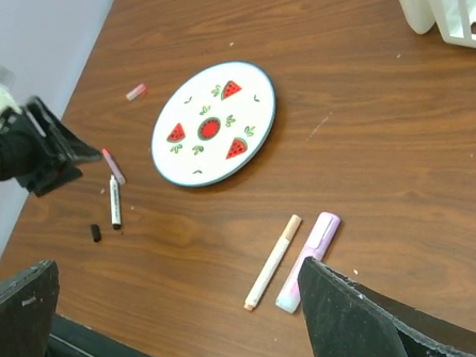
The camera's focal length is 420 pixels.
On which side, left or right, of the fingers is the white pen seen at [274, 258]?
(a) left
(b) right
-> b
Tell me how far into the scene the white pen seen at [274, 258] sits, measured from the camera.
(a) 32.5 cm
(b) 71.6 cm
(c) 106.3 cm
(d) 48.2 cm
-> d
